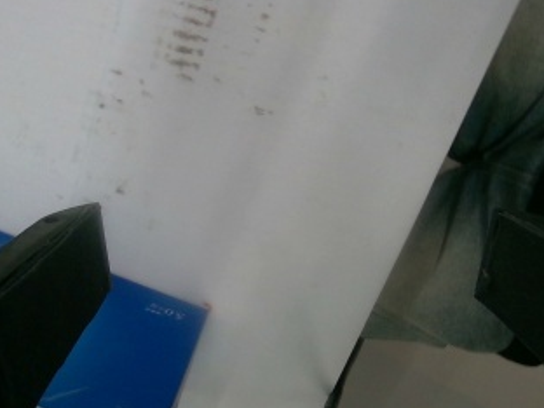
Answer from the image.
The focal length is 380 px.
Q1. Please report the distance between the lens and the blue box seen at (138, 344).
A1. Estimated at 281 millimetres.

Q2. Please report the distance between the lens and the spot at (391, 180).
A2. Estimated at 332 millimetres.

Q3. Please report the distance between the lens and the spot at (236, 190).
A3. Estimated at 335 millimetres.

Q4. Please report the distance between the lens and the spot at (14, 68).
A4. Estimated at 316 millimetres.

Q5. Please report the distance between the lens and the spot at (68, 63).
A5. Estimated at 315 millimetres.

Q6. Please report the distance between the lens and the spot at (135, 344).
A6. Estimated at 280 millimetres.

